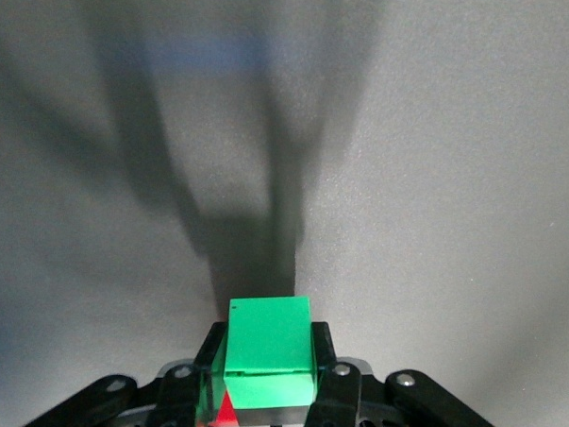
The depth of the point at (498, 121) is 0.134m.
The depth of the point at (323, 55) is 0.116m.
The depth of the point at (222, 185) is 0.147m.
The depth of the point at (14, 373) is 0.234m.
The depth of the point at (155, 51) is 0.114m.
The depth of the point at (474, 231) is 0.170m.
